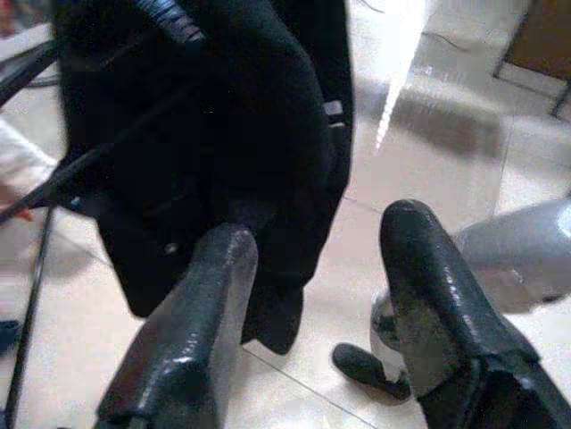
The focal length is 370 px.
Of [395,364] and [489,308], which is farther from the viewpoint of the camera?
[395,364]

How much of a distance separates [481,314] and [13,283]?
1.086 metres

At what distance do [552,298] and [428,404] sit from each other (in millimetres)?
291

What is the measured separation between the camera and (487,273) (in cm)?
31.9

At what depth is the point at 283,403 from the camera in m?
0.753

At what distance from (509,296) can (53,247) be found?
1024mm

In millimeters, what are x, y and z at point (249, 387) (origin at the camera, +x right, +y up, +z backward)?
(-83, -372, -768)

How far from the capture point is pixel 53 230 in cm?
96.9

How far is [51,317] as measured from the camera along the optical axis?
2.702 feet

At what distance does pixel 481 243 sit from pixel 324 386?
1.883ft

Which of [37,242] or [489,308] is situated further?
[37,242]

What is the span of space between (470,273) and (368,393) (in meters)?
0.804

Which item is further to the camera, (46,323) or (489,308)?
(46,323)

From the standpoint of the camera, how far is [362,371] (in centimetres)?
76.3

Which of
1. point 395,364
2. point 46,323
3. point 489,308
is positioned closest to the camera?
point 489,308

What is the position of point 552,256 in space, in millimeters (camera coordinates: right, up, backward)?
(204, -33, -276)

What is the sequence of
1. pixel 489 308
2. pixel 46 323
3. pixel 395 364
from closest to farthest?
pixel 489 308
pixel 395 364
pixel 46 323

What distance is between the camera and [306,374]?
79.0 centimetres

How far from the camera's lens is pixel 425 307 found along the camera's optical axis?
69 mm

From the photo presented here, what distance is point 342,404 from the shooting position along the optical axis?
29.81 inches

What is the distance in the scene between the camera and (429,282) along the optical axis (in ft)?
0.233

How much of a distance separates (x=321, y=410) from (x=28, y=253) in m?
0.823

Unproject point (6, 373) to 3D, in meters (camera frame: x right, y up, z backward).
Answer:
(-0.589, -0.333, -0.749)
